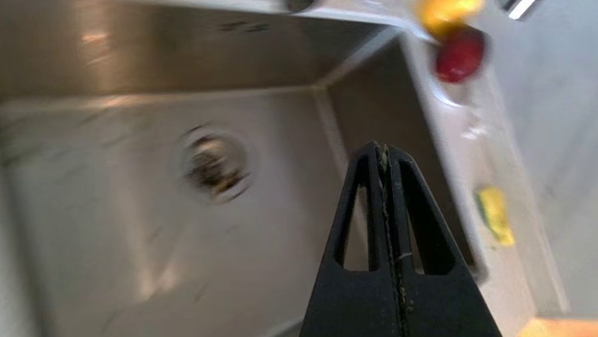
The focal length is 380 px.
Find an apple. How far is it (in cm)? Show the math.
Pixel: (464, 48)
Opposite edges: (452, 82), (470, 26)
Size in pixels = √((470 − 452)² + (82 − 26)²) = 59 px
True size ≈ 8.4 cm
Distance = focal length × true size ÷ size in pixels = 380 × 8.4 ÷ 59 = 54.1 cm
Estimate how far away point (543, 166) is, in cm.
58.3
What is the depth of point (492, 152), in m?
0.62
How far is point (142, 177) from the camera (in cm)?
50.8
